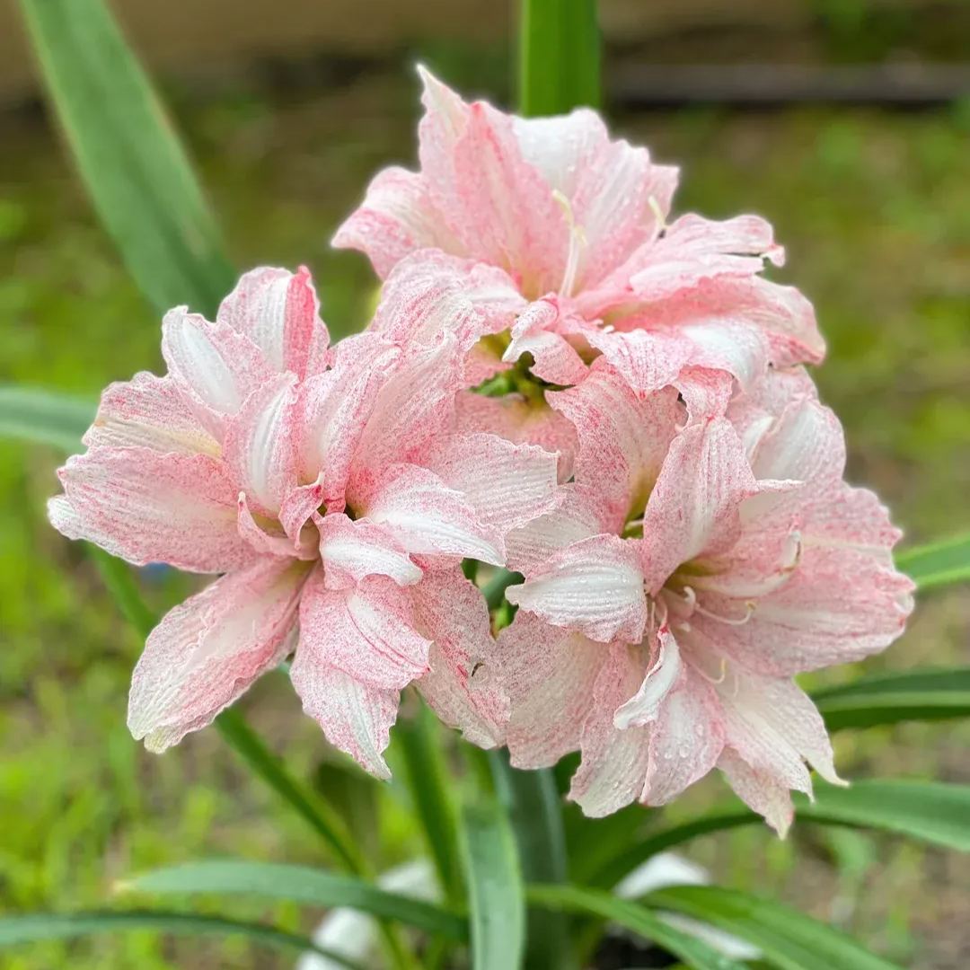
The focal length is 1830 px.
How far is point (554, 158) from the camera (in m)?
0.657
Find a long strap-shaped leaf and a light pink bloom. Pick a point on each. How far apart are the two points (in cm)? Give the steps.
Long strap-shaped leaf: at (297, 892), depth: about 71.9 cm
Light pink bloom: at (305, 517), depth: about 56.2 cm
Gap across the image: about 15.1 cm
Depth gap = 71.9 - 56.2 = 15.7 cm
Total distance = sqrt(gap across the image^2 + depth gap^2) = sqrt(15.1^2 + 15.7^2) = 21.8 cm
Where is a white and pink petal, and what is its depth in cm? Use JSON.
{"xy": [153, 507], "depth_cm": 57.3}
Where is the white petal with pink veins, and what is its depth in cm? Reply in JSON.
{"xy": [491, 189], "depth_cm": 63.4}
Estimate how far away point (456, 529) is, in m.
0.544
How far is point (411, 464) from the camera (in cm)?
56.9
